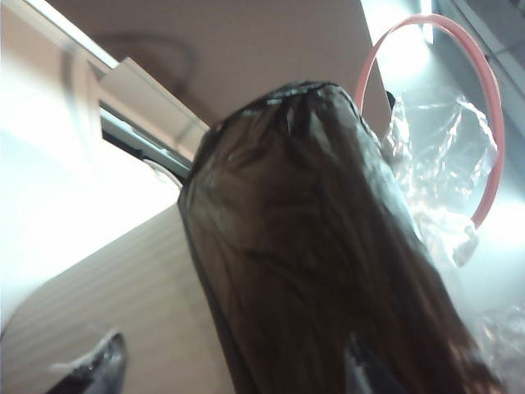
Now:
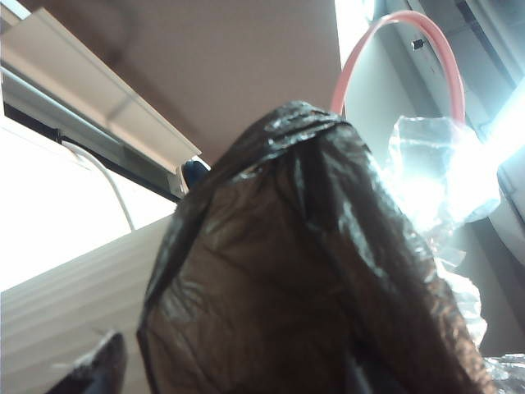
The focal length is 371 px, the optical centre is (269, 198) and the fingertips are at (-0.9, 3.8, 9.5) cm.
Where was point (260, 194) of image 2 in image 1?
[262, 127]
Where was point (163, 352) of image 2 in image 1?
[196, 224]
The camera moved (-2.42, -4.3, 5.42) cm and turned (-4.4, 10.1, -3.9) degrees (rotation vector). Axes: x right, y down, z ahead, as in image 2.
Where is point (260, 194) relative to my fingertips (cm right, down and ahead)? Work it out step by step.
Match in image 1: (262, 127)
Lens distortion: small
Without the rotation = (262, 127) rotated by (4.4, -10.1, 3.9) degrees = (201, 93)
Parallax in y = 93 − 194 = -101 px
Pixels from centre = 93 − 198 = -105 px
Depth = (focal length × move down − pixels from centre × move ahead) / parallax = (371 × (-4.3) − (-105) × 5.42) / (-101) = (-1595.3 − (-569.1)) / (-101) = -1026.2 / (-101) = 10.2 cm
Right of the camera = (x − centre x) × depth / focal length = (260 − 269) × 10.2 / 371 = -0.2 cm
Down from the camera = (y − centre y) × depth / focal length = (194 − 198) × 10.2 / 371 = -0.1 cm
Offset = (right, down, depth) − fingertips = (-0.2, -0.1, 10.2) − (-0.9, 3.8, 9.5) = (0.7, -3.9, 0.7) cm
Would closing now pinch that exact spot? no
